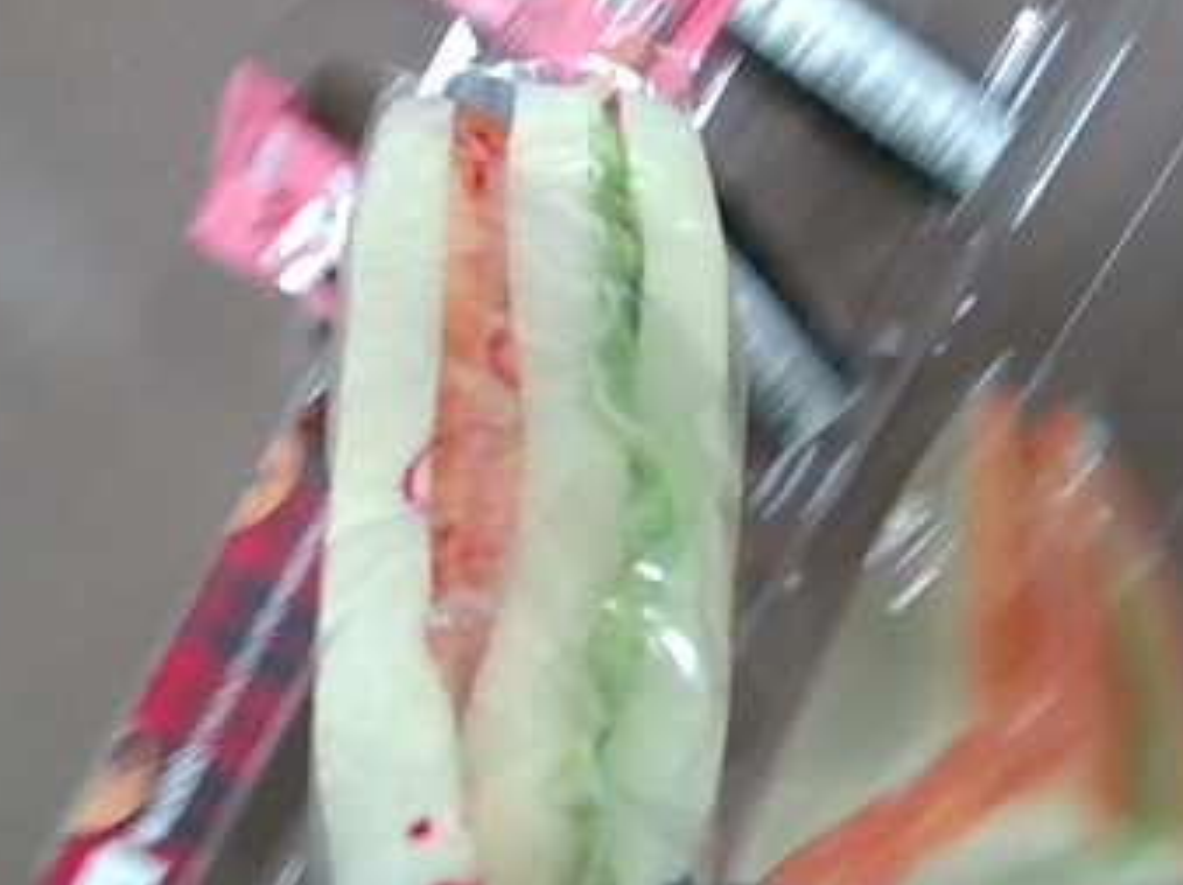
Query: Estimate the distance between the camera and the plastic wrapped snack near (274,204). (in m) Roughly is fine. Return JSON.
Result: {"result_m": 0.42}
